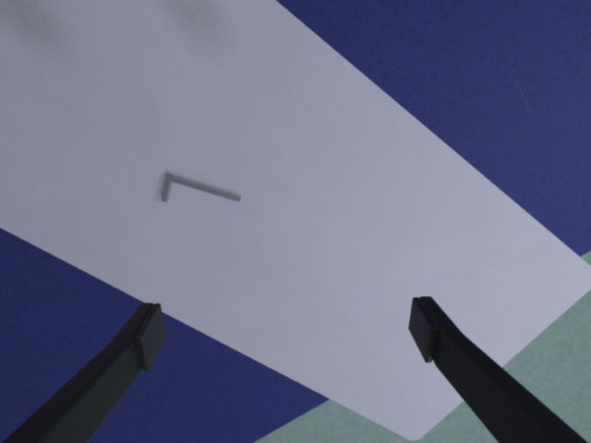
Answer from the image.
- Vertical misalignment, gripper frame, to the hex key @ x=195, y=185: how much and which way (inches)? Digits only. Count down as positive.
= -0.2
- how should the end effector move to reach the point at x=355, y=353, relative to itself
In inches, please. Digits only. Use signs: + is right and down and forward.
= +2.7, +6.9, +6.6
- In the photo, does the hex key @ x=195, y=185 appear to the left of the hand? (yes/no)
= yes
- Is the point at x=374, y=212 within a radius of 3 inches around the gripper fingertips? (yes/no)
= no
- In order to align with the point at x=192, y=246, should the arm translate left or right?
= left
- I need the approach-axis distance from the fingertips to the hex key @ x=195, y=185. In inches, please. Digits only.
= 6.4
